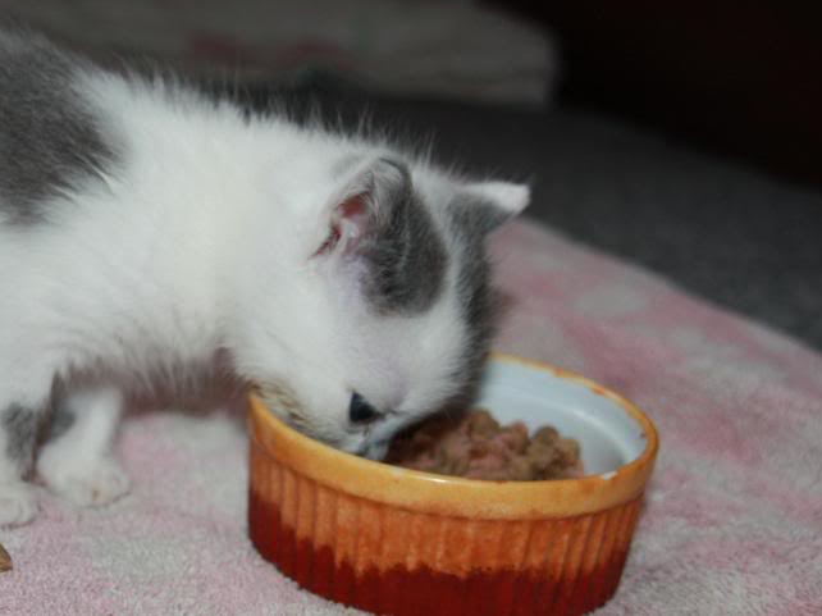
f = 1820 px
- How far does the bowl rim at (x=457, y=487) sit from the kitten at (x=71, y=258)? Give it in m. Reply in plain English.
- It's about 0.104 m.
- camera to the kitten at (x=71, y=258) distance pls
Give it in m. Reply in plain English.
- Roughly 0.422 m.
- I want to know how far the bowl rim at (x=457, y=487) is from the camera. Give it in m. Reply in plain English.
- The bowl rim at (x=457, y=487) sits about 0.387 m away.
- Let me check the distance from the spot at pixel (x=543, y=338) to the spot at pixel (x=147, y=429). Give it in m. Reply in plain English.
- About 0.127 m apart.
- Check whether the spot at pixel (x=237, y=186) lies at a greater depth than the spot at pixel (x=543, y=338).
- no
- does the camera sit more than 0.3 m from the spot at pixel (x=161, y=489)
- yes
